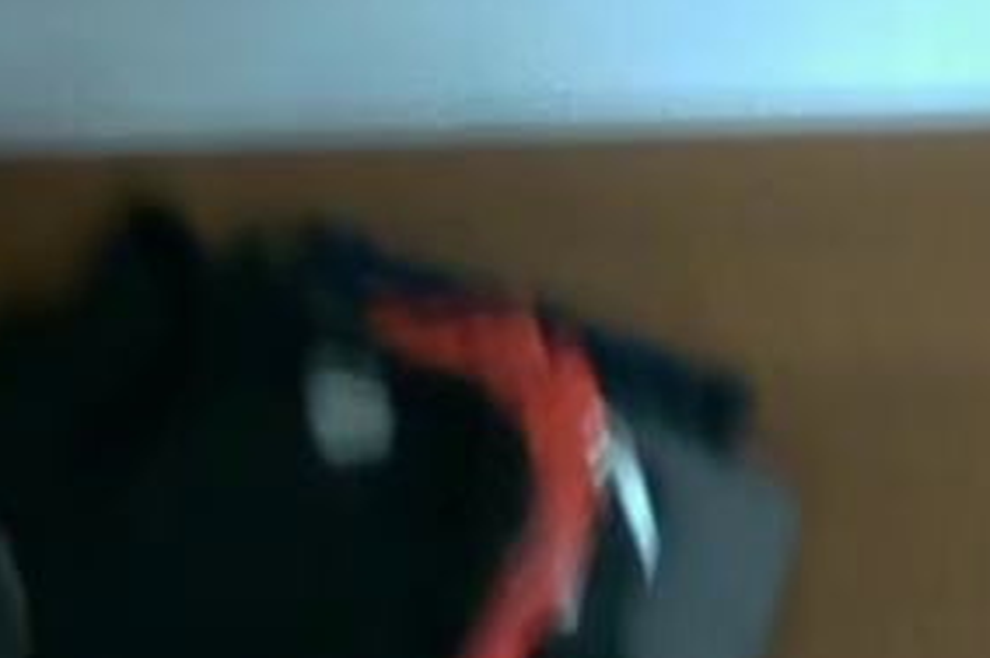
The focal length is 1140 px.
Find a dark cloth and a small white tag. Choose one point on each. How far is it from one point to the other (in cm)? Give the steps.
Dark cloth: at (264, 582), depth ≈ 33.5 cm
Small white tag: at (348, 397), depth ≈ 36.8 cm
Difference across the image ≈ 5.2 cm
Depth difference = 36.8 − 33.5 = 3.3 cm
Straight-line distance = √(difference across the image² + depth difference²) = √(5.2² + 3.3²) = 6.2 cm
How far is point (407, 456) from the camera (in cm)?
35.8
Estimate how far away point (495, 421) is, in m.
0.384
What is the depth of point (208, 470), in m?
0.345
